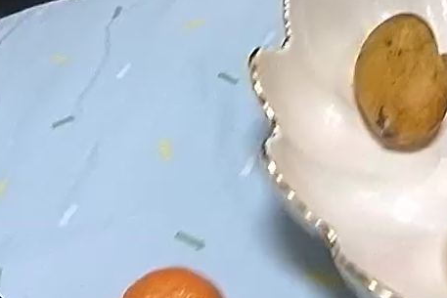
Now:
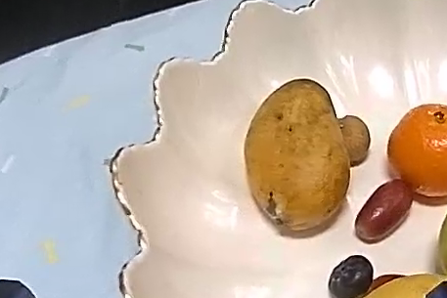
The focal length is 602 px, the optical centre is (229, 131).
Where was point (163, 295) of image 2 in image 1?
[293, 174]
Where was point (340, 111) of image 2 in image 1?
[441, 47]
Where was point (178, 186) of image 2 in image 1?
[301, 90]
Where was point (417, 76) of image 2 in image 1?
out of view
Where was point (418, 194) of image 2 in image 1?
out of view
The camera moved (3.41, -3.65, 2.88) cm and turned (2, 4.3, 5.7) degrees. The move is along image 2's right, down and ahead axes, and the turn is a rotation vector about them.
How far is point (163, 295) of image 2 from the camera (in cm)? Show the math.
Match in image 1: (293, 174)
Lens distortion: too large to triangulate
Estimated depth: about 21.2 cm
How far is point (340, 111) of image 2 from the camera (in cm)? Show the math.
Match in image 1: (441, 47)
Lens distortion: too large to triangulate
Estimated depth: about 32.2 cm
